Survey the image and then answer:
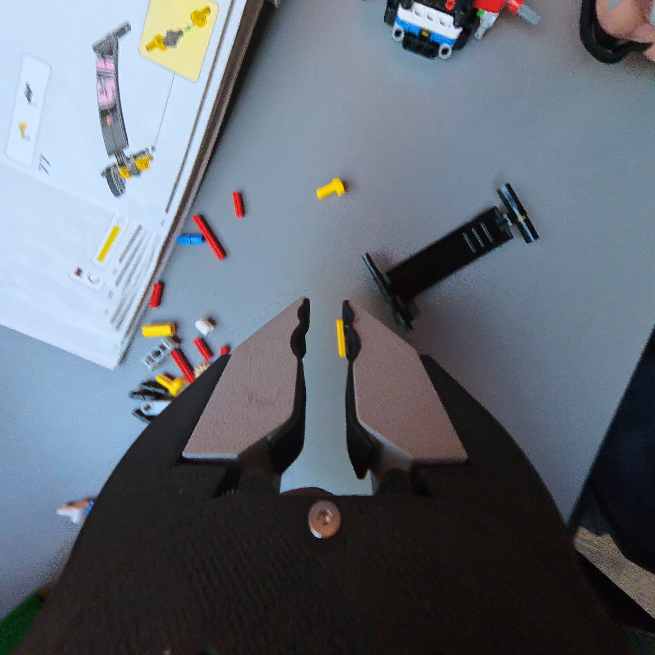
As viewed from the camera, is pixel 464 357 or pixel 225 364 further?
pixel 464 357

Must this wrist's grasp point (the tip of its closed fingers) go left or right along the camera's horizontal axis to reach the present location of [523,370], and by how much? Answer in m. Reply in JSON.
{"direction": "right", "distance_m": 0.134}

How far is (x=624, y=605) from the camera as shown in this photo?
0.272m

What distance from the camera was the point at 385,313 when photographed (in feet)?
0.596

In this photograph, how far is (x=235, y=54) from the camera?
0.514ft

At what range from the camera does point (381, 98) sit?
0.181 metres

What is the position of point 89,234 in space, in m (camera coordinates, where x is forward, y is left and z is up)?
(0.163, 0.141, 0.055)

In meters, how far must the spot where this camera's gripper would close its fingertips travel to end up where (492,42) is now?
0.211

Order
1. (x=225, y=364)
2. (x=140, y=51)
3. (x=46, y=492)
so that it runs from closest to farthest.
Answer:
(x=225, y=364), (x=140, y=51), (x=46, y=492)

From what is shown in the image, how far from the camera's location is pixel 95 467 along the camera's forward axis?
16.9cm

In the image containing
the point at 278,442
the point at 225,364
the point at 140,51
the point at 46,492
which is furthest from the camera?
the point at 46,492

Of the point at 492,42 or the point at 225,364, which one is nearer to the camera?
the point at 225,364

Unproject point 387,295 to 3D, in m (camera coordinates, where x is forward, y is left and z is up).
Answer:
(0.171, -0.037, 0.020)

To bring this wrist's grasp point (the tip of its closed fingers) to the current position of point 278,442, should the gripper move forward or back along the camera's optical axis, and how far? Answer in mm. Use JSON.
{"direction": "back", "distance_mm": 84}

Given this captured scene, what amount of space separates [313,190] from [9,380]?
219 millimetres

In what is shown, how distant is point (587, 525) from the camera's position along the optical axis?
0.318 metres

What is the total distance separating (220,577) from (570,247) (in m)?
0.253

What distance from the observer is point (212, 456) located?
0.064 m

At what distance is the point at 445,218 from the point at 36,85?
249mm

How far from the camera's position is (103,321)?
16.3 centimetres

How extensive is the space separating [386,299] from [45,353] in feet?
0.695

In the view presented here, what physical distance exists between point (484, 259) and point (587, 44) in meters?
0.125

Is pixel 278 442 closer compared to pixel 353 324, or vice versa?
pixel 278 442

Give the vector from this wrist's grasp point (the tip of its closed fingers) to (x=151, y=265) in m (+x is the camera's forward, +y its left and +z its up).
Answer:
(0.013, 0.105, 0.022)

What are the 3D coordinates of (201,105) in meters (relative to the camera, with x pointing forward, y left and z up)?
(0.152, 0.070, 0.123)

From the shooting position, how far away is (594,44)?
0.153 m

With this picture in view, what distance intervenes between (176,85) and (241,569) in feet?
0.699
